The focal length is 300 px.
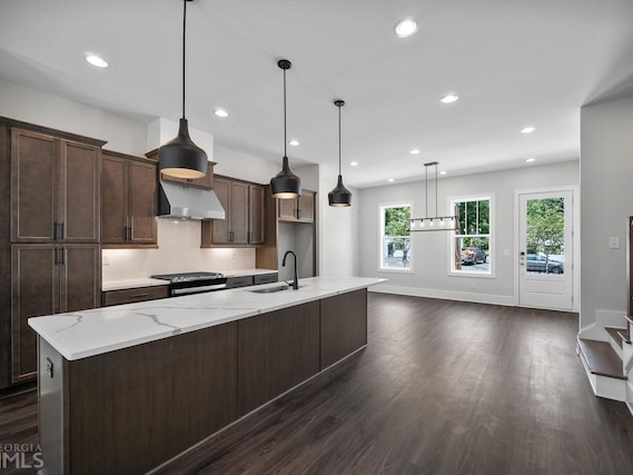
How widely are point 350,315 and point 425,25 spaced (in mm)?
2815

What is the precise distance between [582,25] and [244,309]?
314 centimetres

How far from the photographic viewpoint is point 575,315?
533cm

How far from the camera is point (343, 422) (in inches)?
88.2

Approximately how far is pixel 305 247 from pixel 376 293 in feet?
9.33

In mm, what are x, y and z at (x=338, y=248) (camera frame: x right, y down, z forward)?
(571, 276, 7606)

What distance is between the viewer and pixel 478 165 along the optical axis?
19.6 ft

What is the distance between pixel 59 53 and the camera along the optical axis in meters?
2.66

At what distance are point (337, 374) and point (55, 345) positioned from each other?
230 centimetres

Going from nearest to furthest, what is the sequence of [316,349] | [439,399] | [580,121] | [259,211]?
1. [439,399]
2. [316,349]
3. [580,121]
4. [259,211]

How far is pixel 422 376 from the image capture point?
2964 millimetres

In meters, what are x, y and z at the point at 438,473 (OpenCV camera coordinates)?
(0.70, 1.35, 1.71)

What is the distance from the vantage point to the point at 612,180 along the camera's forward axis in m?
3.24

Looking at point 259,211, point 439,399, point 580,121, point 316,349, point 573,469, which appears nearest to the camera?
point 573,469

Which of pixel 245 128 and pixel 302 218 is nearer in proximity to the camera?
pixel 245 128

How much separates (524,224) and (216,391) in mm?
6511

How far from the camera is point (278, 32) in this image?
232cm

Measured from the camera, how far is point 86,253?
10.3 feet

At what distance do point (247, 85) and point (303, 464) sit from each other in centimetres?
322

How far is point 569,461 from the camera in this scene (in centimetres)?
177

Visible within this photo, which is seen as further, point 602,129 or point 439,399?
point 602,129

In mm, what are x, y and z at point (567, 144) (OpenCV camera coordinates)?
(4003, -1488, 4645)
